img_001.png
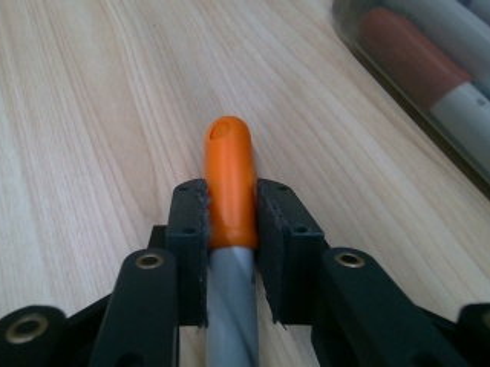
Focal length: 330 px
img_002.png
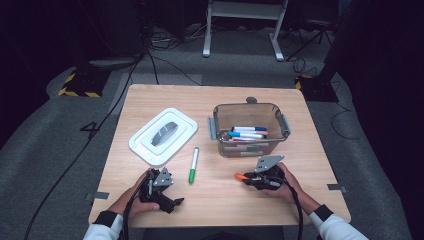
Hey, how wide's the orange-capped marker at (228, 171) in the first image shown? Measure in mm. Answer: 13 millimetres.
